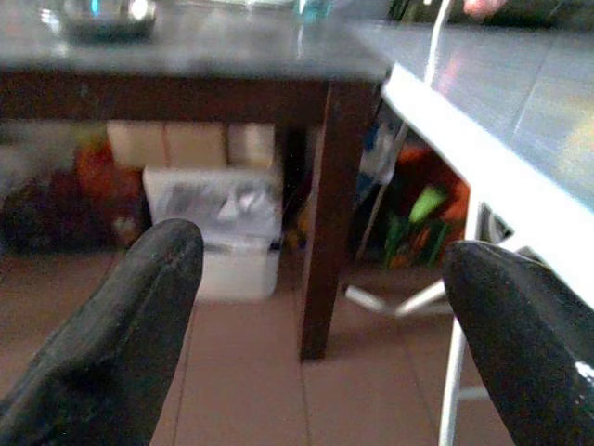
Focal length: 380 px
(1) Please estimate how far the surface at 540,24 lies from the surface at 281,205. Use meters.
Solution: 0.770 meters
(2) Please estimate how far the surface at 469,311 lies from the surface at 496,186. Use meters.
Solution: 0.233 meters
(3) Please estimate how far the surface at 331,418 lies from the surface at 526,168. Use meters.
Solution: 0.734 meters
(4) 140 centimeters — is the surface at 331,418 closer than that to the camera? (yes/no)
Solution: yes
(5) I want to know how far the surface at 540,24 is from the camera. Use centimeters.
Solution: 88.9 centimeters
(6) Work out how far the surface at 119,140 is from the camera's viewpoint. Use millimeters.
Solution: 961 millimeters
